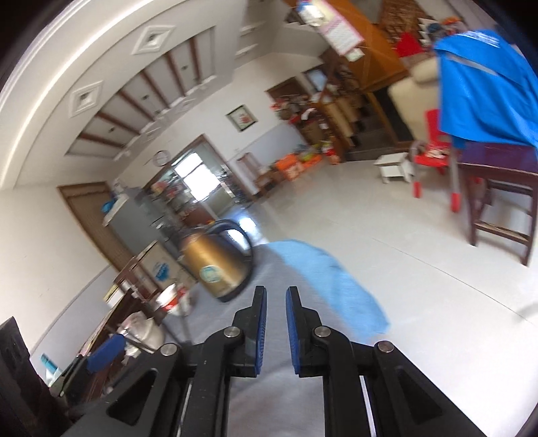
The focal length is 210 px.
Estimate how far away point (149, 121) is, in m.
3.048
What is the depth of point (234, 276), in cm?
57.0
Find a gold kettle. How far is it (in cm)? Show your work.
Pixel: (219, 264)
Opposite edges: (197, 228), (246, 284)
Apparent size = sqrt((246 - 197)^2 + (284 - 228)^2) = 74 px
Real size: about 21.3 cm
Distance = focal length * real size / apparent size = 210 * 21.3 / 74 = 60.4 cm
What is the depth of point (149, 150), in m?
3.854
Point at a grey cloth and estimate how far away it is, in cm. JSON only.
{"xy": [273, 404], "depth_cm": 23.6}
